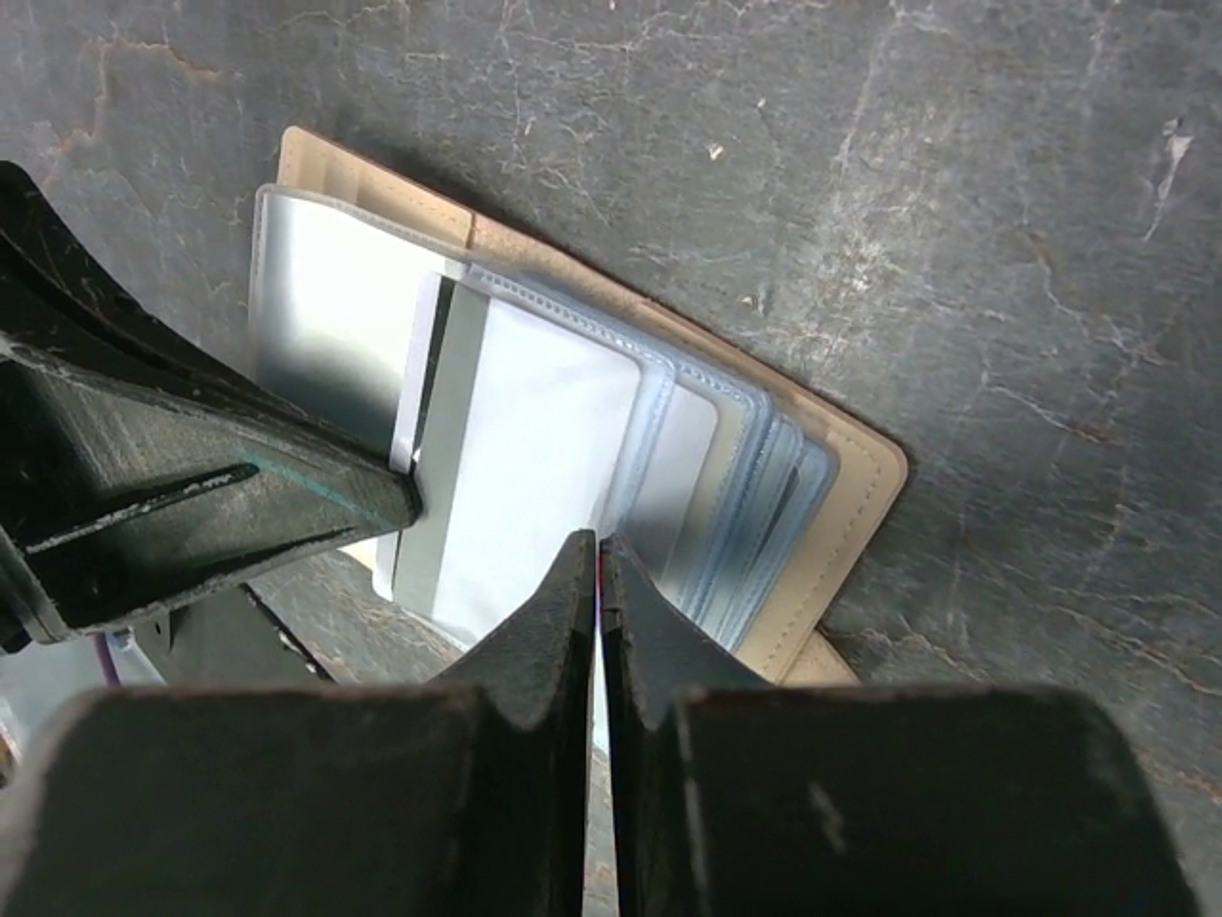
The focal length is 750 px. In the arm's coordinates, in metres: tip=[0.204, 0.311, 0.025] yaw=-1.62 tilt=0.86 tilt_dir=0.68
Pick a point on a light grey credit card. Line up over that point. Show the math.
Light grey credit card: at (535, 469)
Where the gripper would land: (642, 525)
Error right in the picture ~ -0.018 m
Error up in the picture ~ 0.013 m
Picture right, in the arm's axes = (cos(yaw), sin(yaw)) = (cos(-1.62), sin(-1.62)) = (-0.049, -0.999)
Picture up, in the arm's axes = (-sin(yaw), cos(yaw)) = (0.999, -0.049)
Move = error right * picture right + error up * picture up = -0.018 * (-0.049, -0.999) + 0.013 * (0.999, -0.049) = (0.014, 0.017) m
New position = tip + move = (0.204, 0.311) + (0.014, 0.017) = (0.218, 0.328) m
Length of the move = sqrt(0.014**2 + 0.017**2) = 0.022 m
Lined up to begin with (within 0.02 m)? 0.022 >= 0.02, so no
